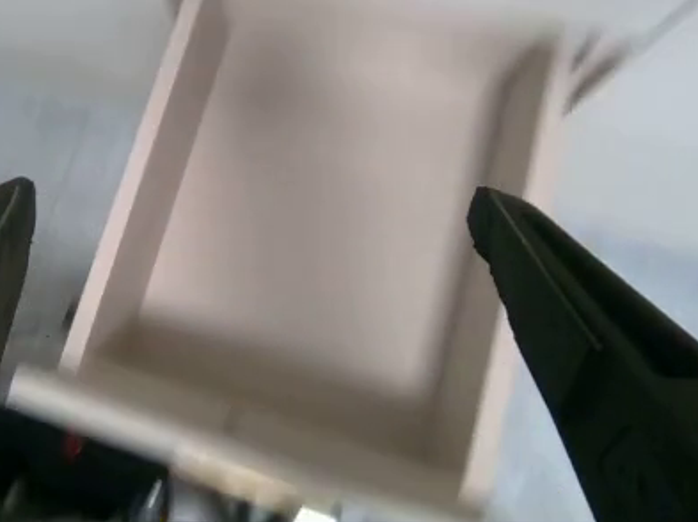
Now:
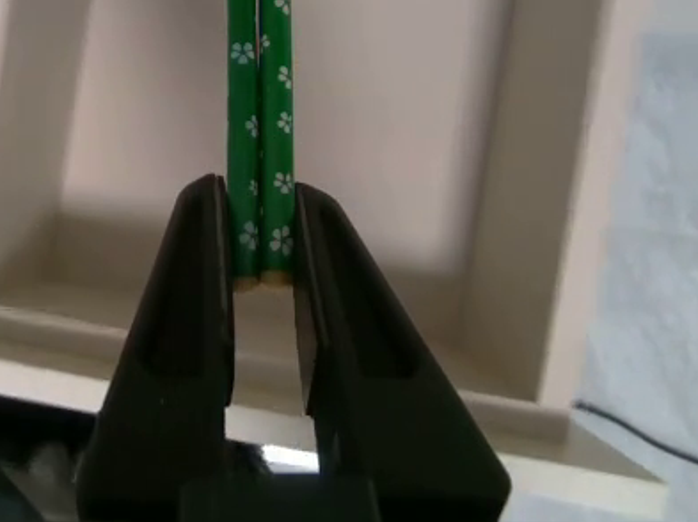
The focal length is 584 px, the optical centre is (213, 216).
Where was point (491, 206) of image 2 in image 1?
[453, 352]
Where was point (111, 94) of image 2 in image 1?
[187, 233]
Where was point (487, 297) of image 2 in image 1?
[444, 419]
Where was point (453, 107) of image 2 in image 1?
[434, 275]
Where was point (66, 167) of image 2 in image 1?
[148, 281]
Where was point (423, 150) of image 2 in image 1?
[410, 303]
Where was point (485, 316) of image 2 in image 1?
[441, 434]
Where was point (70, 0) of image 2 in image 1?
[171, 168]
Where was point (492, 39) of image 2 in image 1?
[465, 231]
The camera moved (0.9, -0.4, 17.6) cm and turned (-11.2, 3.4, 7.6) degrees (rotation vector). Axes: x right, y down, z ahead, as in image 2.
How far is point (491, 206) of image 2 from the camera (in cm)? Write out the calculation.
In image 1: (453, 352)
Lens distortion: small
Without the rotation = (453, 352) rotated by (11.2, -3.4, -7.6) degrees = (417, 205)
Disparity in x = 417 - 491 = -74 px
Pixels from centre = 417 - 213 = 204 px
Depth = (focal length × move right - pixels from centre × move ahead) / disparity = (584 × 0.9 - 204 × 17.6) / (-74) = (525.6 - 3590.4) / (-74) = -3064.8 / (-74) = 41.4 cm
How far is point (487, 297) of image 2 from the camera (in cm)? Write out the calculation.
In image 1: (444, 419)
Lens distortion: small
Without the rotation = (444, 419) rotated by (11.2, -3.4, -7.6) degrees = (412, 268)
Disparity in x = 412 - 487 = -75 px
Pixels from centre = 412 - 213 = 199 px
Depth = (focal length × move right - pixels from centre × move ahead) / disparity = (584 × 0.9 - 199 × 17.6) / (-75) = (525.6 - 3502.4) / (-75) = -2976.8 / (-75) = 39.7 cm
